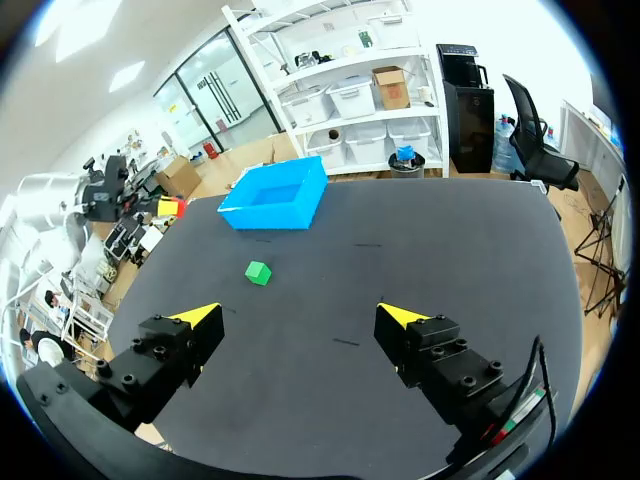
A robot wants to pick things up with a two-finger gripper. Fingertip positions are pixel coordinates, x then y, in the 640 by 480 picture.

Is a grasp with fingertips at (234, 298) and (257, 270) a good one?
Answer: No

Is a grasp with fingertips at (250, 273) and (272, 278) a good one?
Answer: Yes

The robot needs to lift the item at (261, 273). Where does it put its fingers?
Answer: [[251, 291], [274, 262]]

